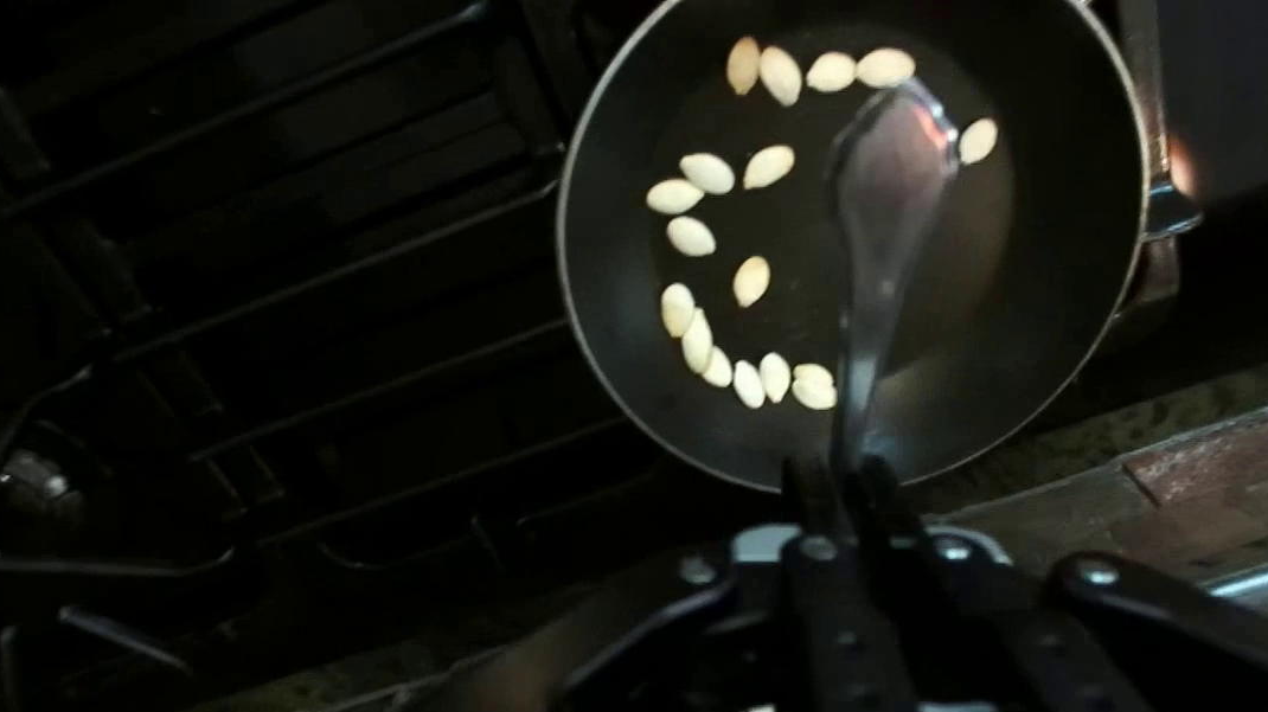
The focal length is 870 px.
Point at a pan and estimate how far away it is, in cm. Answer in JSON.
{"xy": [1028, 256], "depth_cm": 32.9}
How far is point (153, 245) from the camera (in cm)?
36.4
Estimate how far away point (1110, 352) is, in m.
0.408
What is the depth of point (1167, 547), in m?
0.394
